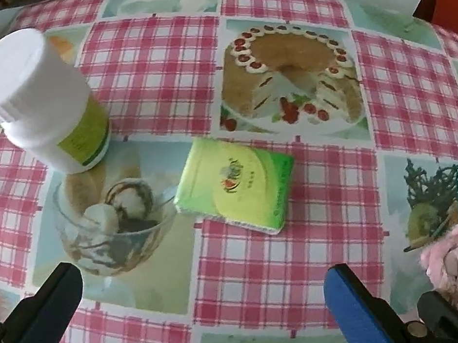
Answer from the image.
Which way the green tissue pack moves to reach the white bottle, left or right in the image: left.
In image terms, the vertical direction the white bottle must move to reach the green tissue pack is down.
